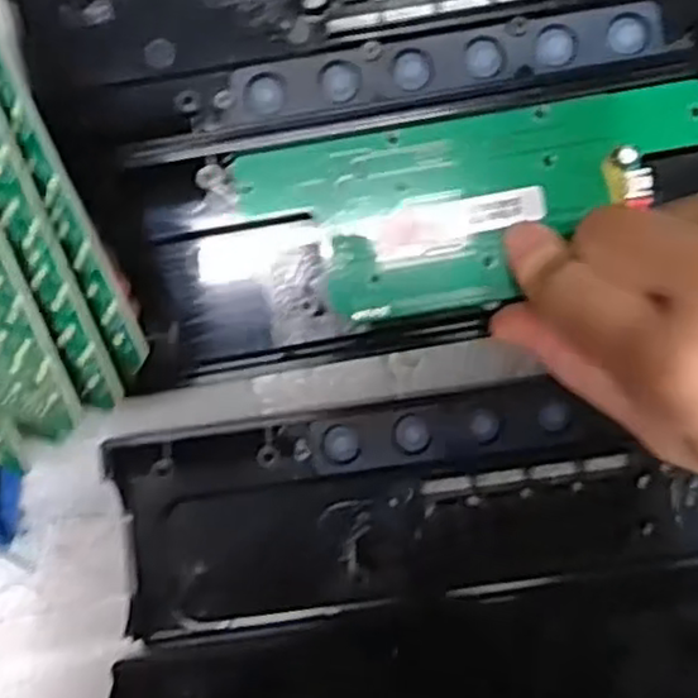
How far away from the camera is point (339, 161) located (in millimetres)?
249

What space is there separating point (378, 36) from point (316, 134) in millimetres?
35

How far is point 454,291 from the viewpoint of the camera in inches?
10.00

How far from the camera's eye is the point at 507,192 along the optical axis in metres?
0.250

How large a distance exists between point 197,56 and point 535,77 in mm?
100

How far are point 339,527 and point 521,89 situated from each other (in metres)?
0.144

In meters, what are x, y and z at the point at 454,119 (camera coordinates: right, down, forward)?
(0.031, -0.068, 0.249)

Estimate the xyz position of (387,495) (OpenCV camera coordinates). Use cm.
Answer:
(1.2, 4.5, 26.5)

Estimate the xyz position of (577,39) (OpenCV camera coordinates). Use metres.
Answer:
(0.068, -0.092, 0.251)

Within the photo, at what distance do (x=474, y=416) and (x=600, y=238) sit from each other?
71 millimetres

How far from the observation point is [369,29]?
25.2cm

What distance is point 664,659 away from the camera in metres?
0.267

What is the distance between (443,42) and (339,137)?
4.2 centimetres

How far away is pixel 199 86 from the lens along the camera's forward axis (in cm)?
25.1

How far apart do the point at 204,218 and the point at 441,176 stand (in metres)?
0.071

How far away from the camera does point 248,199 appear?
9.84 inches

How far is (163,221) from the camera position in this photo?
0.816ft

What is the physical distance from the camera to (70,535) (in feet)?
0.876
